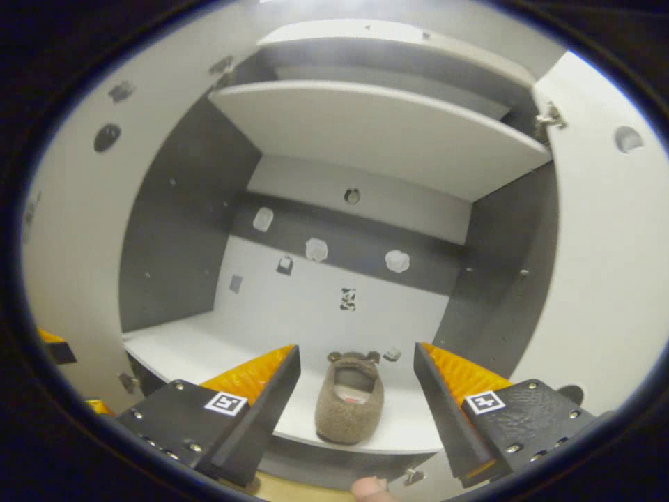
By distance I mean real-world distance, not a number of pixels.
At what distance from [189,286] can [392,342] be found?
1.397 feet

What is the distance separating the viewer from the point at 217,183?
36.1cm

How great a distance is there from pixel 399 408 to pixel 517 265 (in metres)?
0.30

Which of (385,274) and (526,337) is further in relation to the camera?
(385,274)

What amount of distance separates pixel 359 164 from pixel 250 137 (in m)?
0.24

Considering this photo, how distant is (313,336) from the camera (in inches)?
16.96

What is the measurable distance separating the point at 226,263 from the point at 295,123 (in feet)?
1.18

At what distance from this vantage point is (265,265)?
0.46 metres

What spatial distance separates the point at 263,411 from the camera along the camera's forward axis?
72 millimetres

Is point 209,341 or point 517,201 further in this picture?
point 209,341

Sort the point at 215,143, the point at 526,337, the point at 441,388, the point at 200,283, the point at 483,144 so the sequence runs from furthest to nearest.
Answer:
the point at 200,283 > the point at 215,143 > the point at 483,144 > the point at 526,337 > the point at 441,388

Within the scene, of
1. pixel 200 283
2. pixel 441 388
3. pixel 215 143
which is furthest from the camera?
pixel 200 283

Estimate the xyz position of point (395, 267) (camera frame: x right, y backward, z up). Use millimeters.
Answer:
(117, -416, -36)

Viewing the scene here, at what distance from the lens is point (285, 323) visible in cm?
44.2

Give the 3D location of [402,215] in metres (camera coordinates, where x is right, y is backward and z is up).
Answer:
(0.133, -0.420, 0.080)

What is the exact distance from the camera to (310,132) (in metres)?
0.33

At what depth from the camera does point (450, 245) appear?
1.313ft

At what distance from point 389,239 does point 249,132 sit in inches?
14.63

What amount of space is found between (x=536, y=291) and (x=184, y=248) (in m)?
0.51

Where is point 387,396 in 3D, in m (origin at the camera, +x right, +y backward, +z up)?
(0.082, -0.296, -0.280)

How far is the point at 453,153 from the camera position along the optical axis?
0.26 meters

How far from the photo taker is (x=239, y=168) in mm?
405
